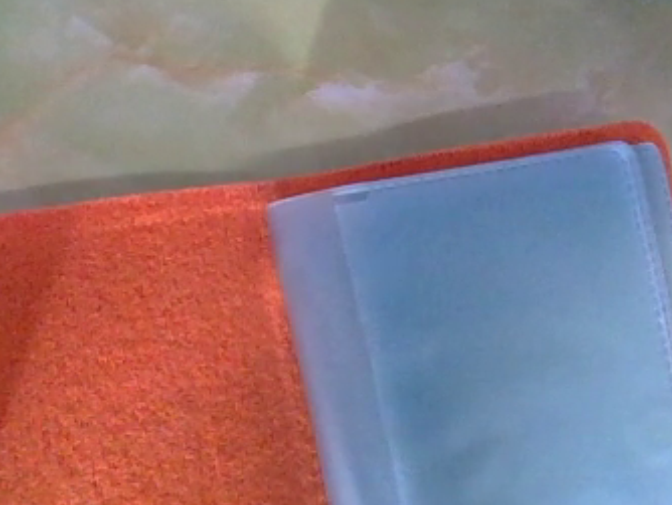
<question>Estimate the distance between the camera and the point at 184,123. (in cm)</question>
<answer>12.3</answer>
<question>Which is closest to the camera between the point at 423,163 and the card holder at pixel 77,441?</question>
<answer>card holder at pixel 77,441</answer>
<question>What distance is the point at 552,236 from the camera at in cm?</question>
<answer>12.5</answer>
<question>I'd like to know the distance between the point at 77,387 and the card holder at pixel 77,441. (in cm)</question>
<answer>0.7</answer>
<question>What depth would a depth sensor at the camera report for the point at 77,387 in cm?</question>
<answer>10.5</answer>
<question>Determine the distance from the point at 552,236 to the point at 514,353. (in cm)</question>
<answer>2.0</answer>
